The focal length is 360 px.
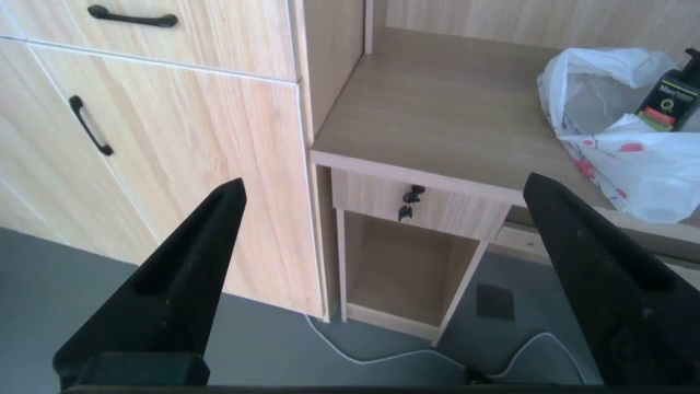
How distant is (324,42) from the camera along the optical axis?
52.0cm

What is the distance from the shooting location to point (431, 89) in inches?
26.69

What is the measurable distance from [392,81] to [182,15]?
0.382m

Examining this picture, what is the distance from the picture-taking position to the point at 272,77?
482 millimetres

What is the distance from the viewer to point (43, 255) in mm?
1257

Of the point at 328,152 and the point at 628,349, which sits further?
the point at 328,152

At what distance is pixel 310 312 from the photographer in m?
1.029

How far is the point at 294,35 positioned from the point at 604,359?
0.449 metres

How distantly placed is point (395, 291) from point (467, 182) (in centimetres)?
59.4

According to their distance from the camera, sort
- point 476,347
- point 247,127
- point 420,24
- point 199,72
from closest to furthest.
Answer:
point 199,72 → point 247,127 → point 420,24 → point 476,347

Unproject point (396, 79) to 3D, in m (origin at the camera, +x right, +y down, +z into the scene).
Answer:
(0.091, -0.250, 0.699)

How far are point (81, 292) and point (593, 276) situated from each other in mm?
1452

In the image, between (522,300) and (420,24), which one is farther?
(522,300)

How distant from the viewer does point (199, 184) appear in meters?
0.705

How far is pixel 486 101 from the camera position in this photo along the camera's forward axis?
0.656 meters

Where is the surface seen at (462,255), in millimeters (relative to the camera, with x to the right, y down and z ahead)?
(255, 110, 816)

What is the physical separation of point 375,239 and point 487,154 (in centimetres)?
62.4

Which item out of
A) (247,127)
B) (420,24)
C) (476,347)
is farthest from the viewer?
(476,347)

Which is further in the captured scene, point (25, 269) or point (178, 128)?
point (25, 269)

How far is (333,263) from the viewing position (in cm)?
88.6

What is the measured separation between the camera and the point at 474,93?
67.2 centimetres

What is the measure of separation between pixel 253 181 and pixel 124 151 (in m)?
0.270

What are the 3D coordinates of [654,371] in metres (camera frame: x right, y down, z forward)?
(0.062, 0.033, 0.073)
